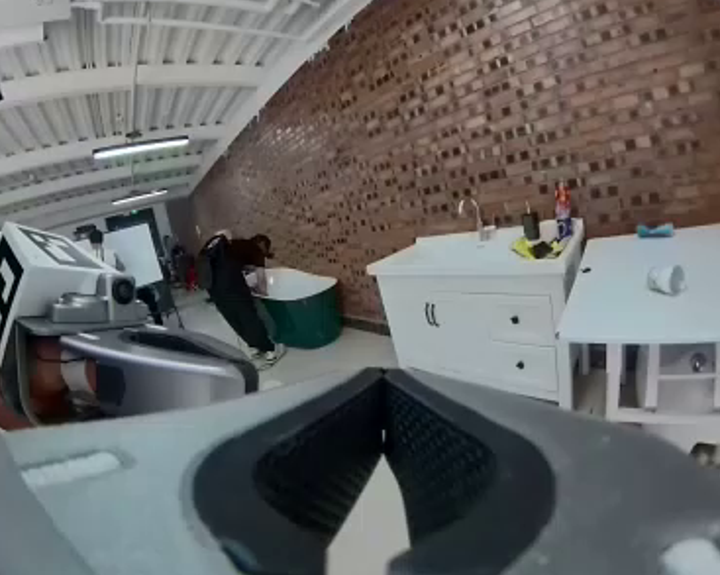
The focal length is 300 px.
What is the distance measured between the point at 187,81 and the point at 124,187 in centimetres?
330.7

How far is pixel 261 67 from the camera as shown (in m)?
2.658

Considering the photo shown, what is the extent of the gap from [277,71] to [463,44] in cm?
203.0

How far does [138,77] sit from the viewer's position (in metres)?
1.991

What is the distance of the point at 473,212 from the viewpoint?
1.557 m

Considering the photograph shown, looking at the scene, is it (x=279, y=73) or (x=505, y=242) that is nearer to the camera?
(x=505, y=242)

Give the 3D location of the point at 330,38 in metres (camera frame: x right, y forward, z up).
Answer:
(-0.267, 1.780, 1.877)

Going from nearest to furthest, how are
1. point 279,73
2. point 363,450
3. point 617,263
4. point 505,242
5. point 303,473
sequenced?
point 303,473, point 363,450, point 617,263, point 505,242, point 279,73

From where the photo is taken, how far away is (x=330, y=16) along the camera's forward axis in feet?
5.146

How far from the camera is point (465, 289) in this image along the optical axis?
1.238m

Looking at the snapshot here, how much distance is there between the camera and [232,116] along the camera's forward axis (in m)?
3.491

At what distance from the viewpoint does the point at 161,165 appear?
4328mm

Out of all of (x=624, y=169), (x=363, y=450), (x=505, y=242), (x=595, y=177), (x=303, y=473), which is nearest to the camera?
(x=303, y=473)

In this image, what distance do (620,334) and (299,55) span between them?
2863mm

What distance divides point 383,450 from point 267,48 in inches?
135.87

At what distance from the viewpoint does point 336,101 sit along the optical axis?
198.6 centimetres

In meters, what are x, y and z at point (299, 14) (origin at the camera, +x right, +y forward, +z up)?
(-0.585, 1.873, 2.282)

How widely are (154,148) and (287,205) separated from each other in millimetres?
1913

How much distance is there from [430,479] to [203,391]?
0.322 feet

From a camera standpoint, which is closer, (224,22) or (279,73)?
(224,22)

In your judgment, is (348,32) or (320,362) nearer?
(348,32)

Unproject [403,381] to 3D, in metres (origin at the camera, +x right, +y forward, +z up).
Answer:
(0.015, 0.107, -0.034)

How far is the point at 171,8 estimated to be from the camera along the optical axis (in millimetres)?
1417
